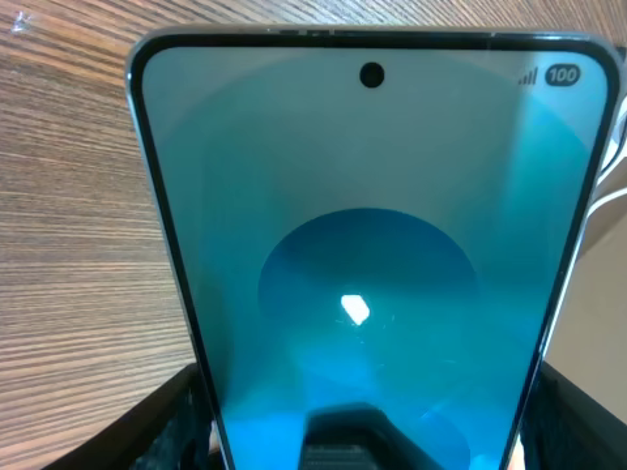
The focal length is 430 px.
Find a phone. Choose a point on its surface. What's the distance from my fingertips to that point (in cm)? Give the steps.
Where the fingertips would meet: pixel (362, 385), depth ≈ 9.5 cm
Phone: pixel (372, 157), depth ≈ 6.7 cm
Forward = object depth − fingertip depth = 6.7 − 9.5 = -2.8 cm
Right of the fingertips ≈ 0.2 cm
Down from the fingertips ≈ -4.6 cm
Total distance = √(forward² + right² + down²) = √((-2.8)² + 0.2² + (-4.6)²) = 5.4 cm
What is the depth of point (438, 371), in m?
0.09
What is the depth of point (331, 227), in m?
0.07
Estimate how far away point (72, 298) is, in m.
0.18
